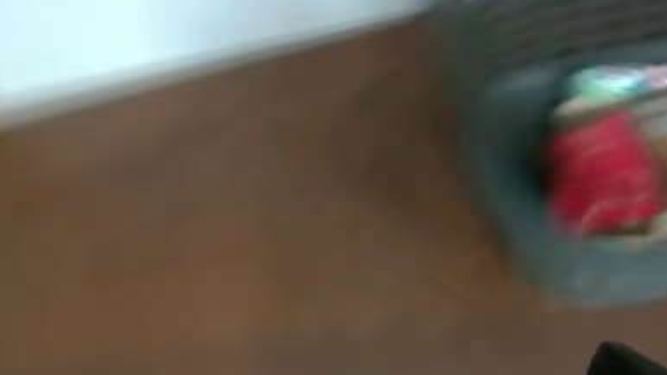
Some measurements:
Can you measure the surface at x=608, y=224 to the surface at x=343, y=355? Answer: 25.0 centimeters
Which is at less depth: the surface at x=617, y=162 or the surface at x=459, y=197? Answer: the surface at x=617, y=162
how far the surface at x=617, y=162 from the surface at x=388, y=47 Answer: 30.5 centimeters
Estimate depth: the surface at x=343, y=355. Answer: 53.9 centimeters
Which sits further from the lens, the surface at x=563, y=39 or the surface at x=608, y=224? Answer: the surface at x=563, y=39
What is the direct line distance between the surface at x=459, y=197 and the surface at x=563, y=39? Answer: 17.2 centimeters
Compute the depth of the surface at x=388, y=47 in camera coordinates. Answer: 67.1 centimeters
